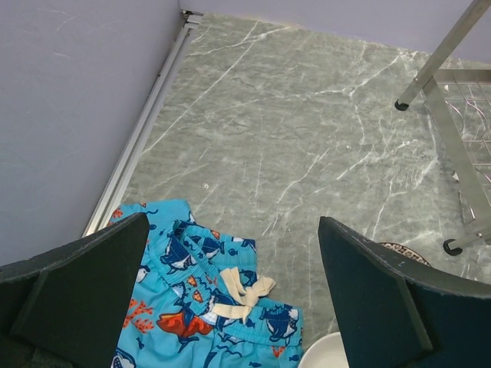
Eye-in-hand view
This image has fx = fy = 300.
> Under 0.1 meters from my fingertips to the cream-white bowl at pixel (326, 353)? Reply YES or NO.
NO
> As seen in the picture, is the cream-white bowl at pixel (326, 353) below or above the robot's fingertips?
below
